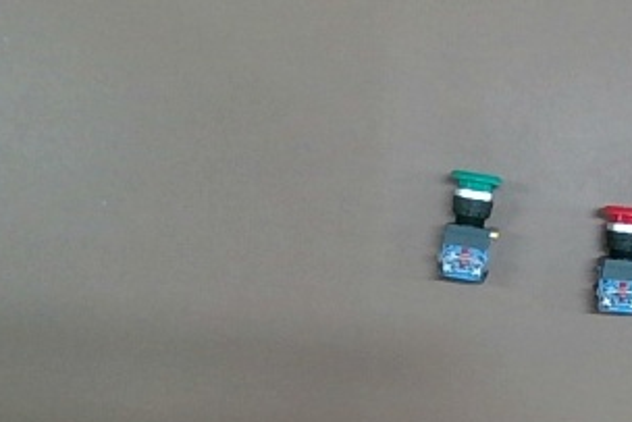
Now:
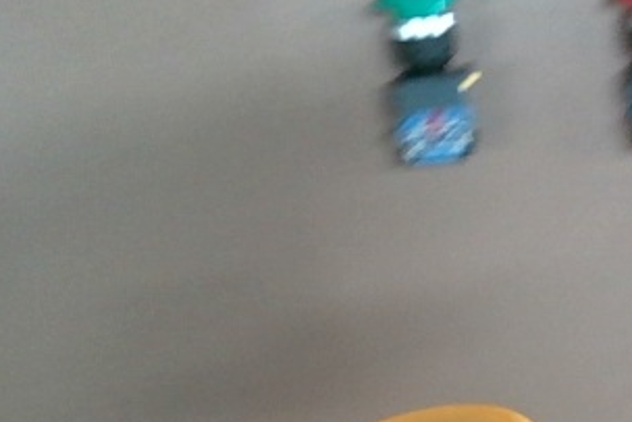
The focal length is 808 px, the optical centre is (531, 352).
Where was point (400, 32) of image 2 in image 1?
[458, 192]
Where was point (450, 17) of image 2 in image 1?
[490, 195]
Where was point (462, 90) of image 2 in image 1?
[487, 239]
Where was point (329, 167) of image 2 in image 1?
[387, 267]
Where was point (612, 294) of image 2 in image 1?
[553, 409]
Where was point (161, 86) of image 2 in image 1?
[299, 187]
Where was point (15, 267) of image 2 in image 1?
[159, 272]
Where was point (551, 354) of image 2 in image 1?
out of view
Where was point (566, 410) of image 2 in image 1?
out of view
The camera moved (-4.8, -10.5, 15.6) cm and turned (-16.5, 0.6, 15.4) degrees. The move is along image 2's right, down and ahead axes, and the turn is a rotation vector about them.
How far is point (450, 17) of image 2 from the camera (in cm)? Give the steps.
Same point in image 1: (490, 195)
Lens distortion: small
With the camera's turn undone = (490, 195) rotated by (16.5, -0.6, -15.4) degrees = (399, -45)
Shift in y = -45 − 17 = -62 px
Pixels from centre = -45 − 352 = -397 px
Depth = (focal length × move down − pixels from centre × move ahead) / shift = (808 × (-10.5) − (-397) × 15.6) / (-62) = (-8484 − (-6193.2)) / (-62) = -2290.8 / (-62) = 36.9 cm
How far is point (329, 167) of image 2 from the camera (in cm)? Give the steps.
Same point in image 1: (387, 267)
Lens distortion: small
With the camera's turn undone = (387, 267) rotated by (16.5, -0.6, -15.4) degrees = (317, 67)
Shift in y = 67 − 167 = -100 px
Pixels from centre = 67 − 352 = -285 px
Depth = (focal length × move down − pixels from centre × move ahead) / shift = (808 × (-10.5) − (-285) × 15.6) / (-100) = (-8484 − (-4446)) / (-100) = -4038 / (-100) = 40.4 cm
